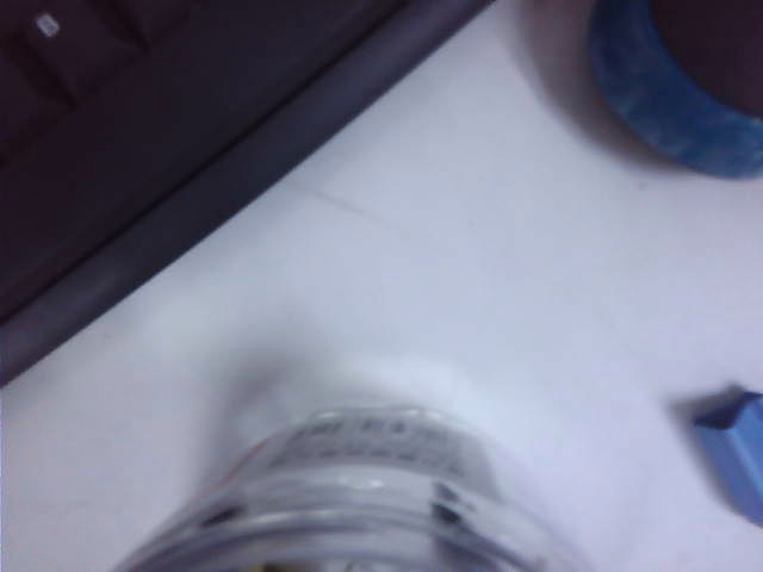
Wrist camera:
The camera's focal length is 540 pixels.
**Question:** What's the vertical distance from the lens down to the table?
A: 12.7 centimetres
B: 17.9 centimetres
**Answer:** A

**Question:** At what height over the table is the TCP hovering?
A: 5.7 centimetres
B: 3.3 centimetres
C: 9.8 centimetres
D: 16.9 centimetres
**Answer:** B

